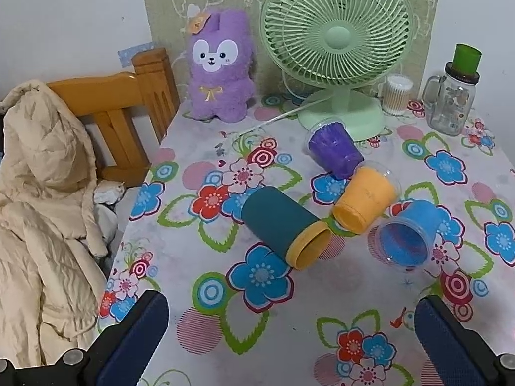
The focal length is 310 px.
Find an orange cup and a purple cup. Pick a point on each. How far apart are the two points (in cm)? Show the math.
Orange cup: at (364, 200), depth ≈ 38.7 cm
Purple cup: at (334, 148), depth ≈ 45.7 cm
Offset across the image ≈ 8.5 cm
Depth offset = 45.7 − 38.7 = 7.0 cm
Distance = √(offset across the image² + depth offset²) = √(8.5² + 7.0²) = 11.0 cm
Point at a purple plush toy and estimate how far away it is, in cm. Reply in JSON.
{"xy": [220, 69], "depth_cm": 52.1}
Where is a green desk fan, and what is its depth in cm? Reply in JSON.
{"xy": [337, 44], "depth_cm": 37.0}
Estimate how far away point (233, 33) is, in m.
0.504
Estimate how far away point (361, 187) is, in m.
0.396
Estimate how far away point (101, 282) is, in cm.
46.7
